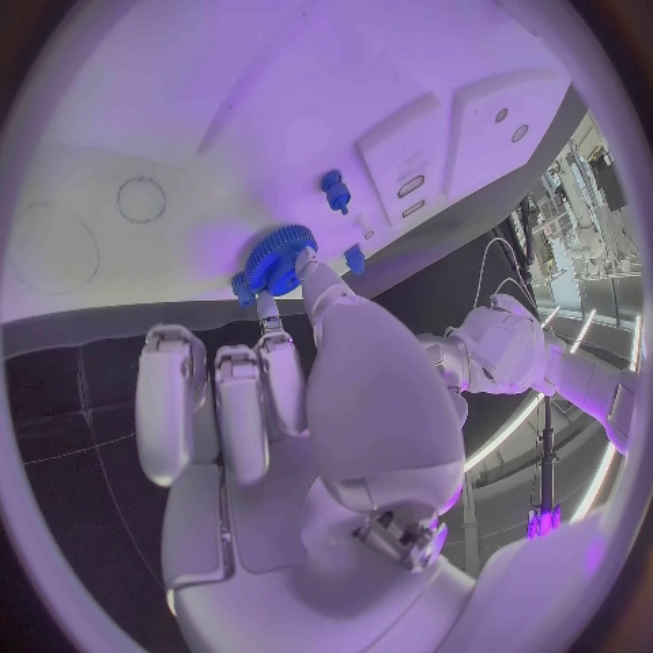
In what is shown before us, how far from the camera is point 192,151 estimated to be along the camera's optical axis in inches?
1.71

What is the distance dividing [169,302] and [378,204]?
0.661 feet

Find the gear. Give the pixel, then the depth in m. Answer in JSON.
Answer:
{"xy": [279, 263], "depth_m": 0.132}

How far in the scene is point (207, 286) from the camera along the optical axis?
14.5cm

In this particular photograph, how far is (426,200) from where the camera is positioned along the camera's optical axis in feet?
0.484

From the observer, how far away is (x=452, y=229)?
0.913 feet

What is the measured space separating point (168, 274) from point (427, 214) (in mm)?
265

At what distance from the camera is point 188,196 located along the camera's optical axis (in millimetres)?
67

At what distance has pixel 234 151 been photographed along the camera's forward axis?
6.1 cm

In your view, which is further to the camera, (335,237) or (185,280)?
(335,237)

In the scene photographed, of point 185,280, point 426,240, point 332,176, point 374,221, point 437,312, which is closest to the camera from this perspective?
point 332,176

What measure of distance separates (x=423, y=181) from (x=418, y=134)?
2.06 inches

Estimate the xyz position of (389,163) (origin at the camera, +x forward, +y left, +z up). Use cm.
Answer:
(9.3, -4.3, 8.1)

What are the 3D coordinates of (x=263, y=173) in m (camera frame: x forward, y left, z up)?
(0.079, 0.029, 0.062)

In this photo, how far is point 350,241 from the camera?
191 mm

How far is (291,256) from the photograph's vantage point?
0.431ft

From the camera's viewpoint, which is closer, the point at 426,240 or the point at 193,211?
the point at 193,211

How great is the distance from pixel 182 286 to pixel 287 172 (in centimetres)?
11.2
